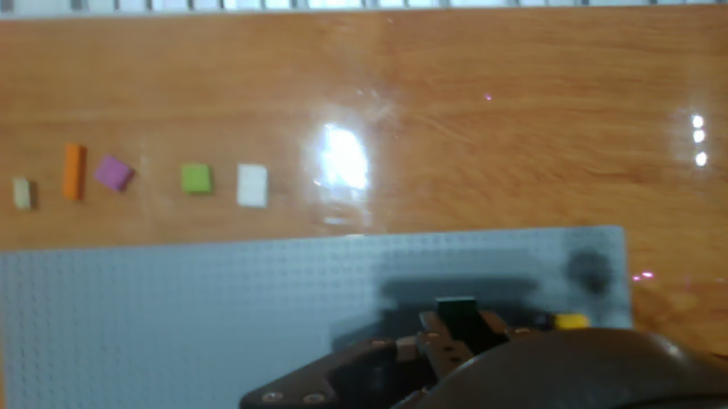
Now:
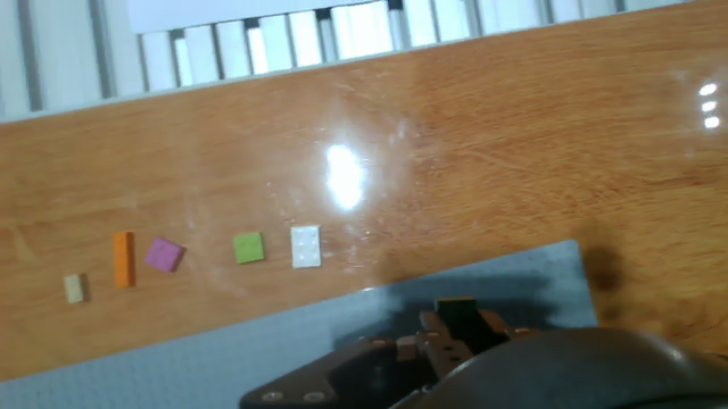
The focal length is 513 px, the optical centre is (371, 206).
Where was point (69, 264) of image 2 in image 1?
[20, 169]
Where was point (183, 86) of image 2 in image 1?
[154, 10]
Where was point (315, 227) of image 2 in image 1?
[263, 169]
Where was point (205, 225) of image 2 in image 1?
[156, 150]
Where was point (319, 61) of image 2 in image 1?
[287, 6]
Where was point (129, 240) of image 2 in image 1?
[81, 154]
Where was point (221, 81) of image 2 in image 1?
[190, 11]
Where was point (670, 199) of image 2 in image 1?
[605, 191]
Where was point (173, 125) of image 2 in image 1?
[138, 48]
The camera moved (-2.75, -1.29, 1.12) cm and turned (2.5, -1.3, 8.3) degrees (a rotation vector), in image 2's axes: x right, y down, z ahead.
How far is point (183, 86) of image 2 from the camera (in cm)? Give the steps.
Match in image 1: (154, 10)
Lens distortion: small
Without the rotation = (154, 10) rotated by (-2.5, 1.3, -8.3) degrees = (147, 68)
Shift in x = 147 − 183 = -36 px
Pixels from centre = 147 − 371 = -224 px
Depth = (focal length × move right − pixels from centre × move ahead) / shift = (513 × (-2.75) − (-224) × 1.12) / (-36) = (-1410.75 − (-250.88)) / (-36) = -1159.87 / (-36) = 32.2 cm
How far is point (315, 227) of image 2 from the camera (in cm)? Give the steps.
Match in image 1: (263, 169)
Lens distortion: small
Without the rotation = (263, 169) rotated by (-2.5, 1.3, -8.3) degrees = (273, 207)
Shift in x = 273 − 315 = -42 px
Pixels from centre = 273 − 371 = -98 px
Depth = (focal length × move right − pixels from centre × move ahead) / shift = (513 × (-2.75) − (-98) × 1.12) / (-42) = (-1410.75 − (-109.76)) / (-42) = -1300.99 / (-42) = 31.0 cm
